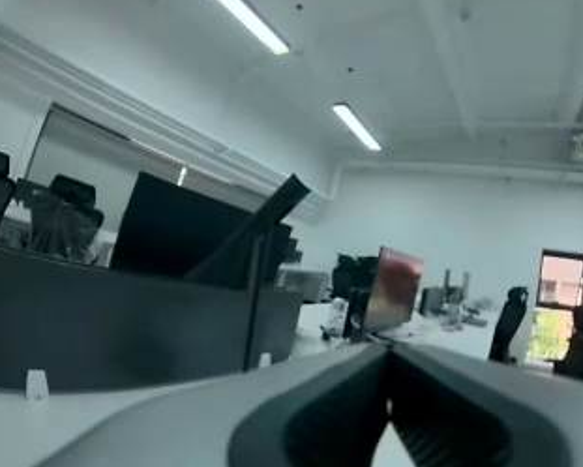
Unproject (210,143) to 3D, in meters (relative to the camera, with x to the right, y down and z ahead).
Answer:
(-1.016, -1.073, 3.467)

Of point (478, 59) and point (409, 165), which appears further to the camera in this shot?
point (409, 165)

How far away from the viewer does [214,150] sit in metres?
3.618

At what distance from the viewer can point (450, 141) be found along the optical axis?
163.08 inches

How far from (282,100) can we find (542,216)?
466.8 cm

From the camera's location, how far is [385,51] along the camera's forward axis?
285.2cm

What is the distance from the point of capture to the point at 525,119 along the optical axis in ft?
9.798

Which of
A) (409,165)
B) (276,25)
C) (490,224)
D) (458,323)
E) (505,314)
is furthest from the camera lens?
(409,165)

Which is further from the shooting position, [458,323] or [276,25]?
[276,25]

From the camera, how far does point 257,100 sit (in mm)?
4211

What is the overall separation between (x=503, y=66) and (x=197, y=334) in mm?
3803

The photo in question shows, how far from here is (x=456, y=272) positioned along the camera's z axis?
12.579 feet

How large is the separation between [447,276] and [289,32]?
3.819 m

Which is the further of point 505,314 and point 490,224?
point 490,224

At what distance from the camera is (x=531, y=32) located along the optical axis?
1746 millimetres

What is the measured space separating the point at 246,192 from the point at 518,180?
446.7 centimetres

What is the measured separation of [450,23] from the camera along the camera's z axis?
2.057 metres

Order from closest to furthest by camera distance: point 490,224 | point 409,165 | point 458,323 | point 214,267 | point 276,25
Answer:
point 214,267 → point 458,323 → point 276,25 → point 490,224 → point 409,165

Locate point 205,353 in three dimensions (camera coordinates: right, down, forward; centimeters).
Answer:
(-23.2, 30.7, 73.6)

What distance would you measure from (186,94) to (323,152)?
2.862 m

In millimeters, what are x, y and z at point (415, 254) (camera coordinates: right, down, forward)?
(1974, 363, 4274)

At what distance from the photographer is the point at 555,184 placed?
3.063m

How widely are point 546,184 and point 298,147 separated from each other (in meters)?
4.294
